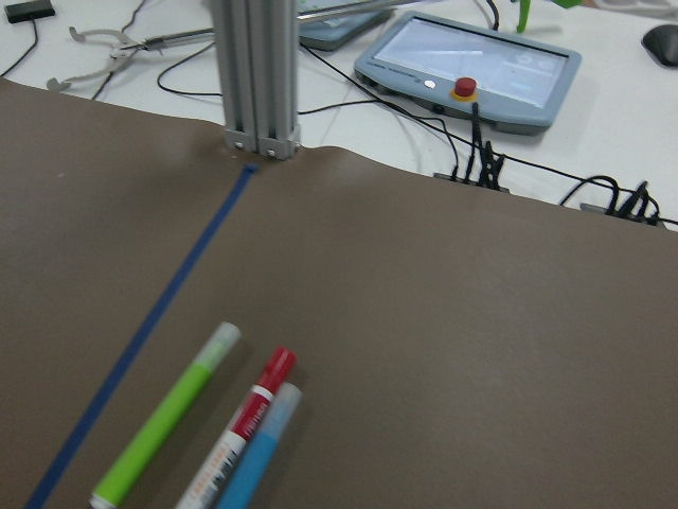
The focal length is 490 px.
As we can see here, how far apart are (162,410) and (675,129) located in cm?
62.0

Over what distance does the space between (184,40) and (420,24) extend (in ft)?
1.076

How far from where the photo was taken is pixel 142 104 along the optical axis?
61.1 centimetres

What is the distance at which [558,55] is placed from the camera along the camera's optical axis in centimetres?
62.3

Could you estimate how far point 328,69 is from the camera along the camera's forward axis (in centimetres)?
64.8

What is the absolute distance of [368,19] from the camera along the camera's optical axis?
0.665 metres

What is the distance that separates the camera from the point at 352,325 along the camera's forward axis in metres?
0.347

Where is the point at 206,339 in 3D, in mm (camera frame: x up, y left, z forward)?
(-61, 93, 343)

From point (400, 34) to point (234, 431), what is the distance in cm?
55.2

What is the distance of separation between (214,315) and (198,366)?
4.6 centimetres

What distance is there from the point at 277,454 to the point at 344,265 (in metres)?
0.141

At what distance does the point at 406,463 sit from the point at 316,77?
49.9cm

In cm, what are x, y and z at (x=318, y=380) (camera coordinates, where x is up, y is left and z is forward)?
(-8.5, 1.4, 32.7)

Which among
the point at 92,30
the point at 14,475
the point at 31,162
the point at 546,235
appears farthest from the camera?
the point at 92,30

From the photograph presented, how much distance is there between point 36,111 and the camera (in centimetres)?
46.8

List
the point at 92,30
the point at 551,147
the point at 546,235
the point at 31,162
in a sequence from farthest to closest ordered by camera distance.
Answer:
the point at 92,30 → the point at 551,147 → the point at 31,162 → the point at 546,235

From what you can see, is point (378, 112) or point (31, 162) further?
point (378, 112)

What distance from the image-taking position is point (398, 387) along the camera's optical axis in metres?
0.323

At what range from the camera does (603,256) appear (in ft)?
1.218

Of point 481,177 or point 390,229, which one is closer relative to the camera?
point 390,229

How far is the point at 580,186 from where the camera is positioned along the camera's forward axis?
0.511m

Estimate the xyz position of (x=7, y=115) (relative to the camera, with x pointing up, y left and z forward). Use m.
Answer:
(0.132, 0.318, 0.467)

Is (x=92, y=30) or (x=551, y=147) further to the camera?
(x=92, y=30)
